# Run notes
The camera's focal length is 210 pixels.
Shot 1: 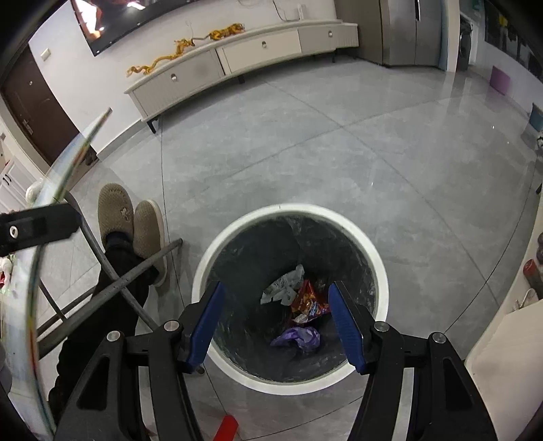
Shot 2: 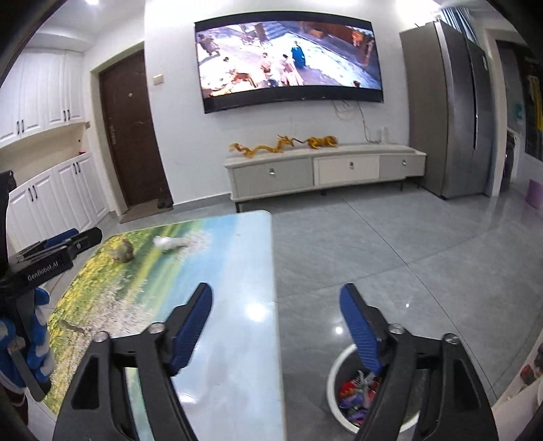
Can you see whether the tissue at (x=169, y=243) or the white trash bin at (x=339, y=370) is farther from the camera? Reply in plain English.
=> Between the tissue at (x=169, y=243) and the white trash bin at (x=339, y=370), the greater distance from the camera belongs to the tissue.
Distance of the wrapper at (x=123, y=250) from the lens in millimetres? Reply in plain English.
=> The distance from the camera to the wrapper at (x=123, y=250) comes out to 410 millimeters.
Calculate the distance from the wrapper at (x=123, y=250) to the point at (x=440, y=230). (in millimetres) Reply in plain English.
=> The segment joining the wrapper at (x=123, y=250) and the point at (x=440, y=230) has a length of 1633 millimeters.
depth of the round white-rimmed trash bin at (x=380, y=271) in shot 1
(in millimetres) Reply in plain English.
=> The round white-rimmed trash bin at (x=380, y=271) in shot 1 lies at roughly 218 millimeters from the camera.
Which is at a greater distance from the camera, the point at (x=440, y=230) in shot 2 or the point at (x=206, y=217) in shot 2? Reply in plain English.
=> Given the point at (x=440, y=230) in shot 2 and the point at (x=206, y=217) in shot 2, the farther one from the lens is the point at (x=206, y=217) in shot 2.
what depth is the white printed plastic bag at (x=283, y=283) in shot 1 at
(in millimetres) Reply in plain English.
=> From where the picture was taken, the white printed plastic bag at (x=283, y=283) in shot 1 is about 384 millimeters away.
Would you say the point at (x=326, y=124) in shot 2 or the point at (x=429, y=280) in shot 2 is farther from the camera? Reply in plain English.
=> Of the point at (x=326, y=124) in shot 2 and the point at (x=429, y=280) in shot 2, the one farther from the camera is the point at (x=326, y=124) in shot 2.
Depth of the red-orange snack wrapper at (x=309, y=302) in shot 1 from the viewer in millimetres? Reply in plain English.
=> The distance from the camera to the red-orange snack wrapper at (x=309, y=302) in shot 1 comes out to 367 millimeters.
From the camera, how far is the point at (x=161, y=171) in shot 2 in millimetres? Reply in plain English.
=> The picture puts the point at (x=161, y=171) in shot 2 at a depth of 2109 millimeters.
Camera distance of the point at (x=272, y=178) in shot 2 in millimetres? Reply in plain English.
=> The camera depth at the point at (x=272, y=178) in shot 2 is 1492 millimeters.
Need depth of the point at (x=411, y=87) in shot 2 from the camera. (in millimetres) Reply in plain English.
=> The range from the camera to the point at (x=411, y=87) in shot 2 is 1363 millimeters.
